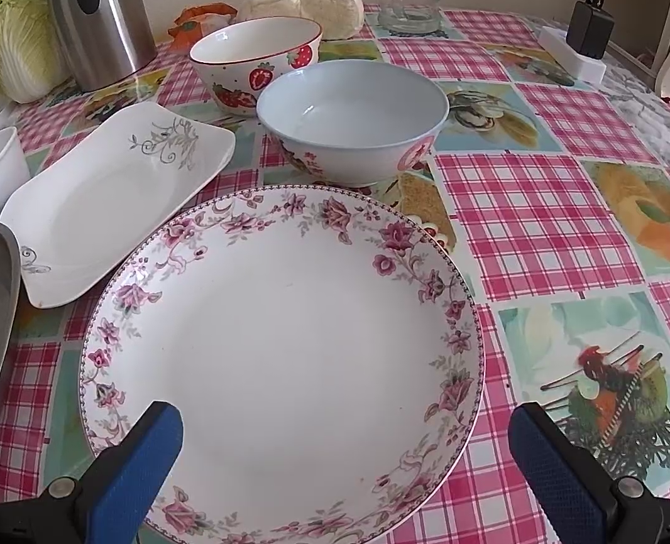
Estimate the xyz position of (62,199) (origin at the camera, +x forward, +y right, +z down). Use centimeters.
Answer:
(25.6, -22.4, -6.3)

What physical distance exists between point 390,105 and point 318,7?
0.766 ft

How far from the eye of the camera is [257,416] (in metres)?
0.159

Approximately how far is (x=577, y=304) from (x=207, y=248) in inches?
8.30

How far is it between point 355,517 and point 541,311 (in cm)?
14.1

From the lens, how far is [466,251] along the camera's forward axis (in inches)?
8.33

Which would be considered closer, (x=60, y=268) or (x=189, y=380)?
(x=189, y=380)

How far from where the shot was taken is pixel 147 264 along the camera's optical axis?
0.620ft

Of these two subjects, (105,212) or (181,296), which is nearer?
(181,296)

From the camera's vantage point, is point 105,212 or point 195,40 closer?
point 105,212

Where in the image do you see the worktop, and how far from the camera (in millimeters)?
(540, 222), 224 millimeters

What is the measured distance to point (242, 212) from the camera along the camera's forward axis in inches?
8.21

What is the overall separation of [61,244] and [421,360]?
0.254 m

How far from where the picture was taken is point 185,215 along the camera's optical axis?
0.198 metres

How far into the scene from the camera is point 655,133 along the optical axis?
0.980 feet

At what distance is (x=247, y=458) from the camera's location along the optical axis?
14.8 cm

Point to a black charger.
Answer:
(590, 27)

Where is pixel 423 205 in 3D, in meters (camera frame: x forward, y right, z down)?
(0.236, 0.055, -0.042)

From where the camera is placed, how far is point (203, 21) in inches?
15.57
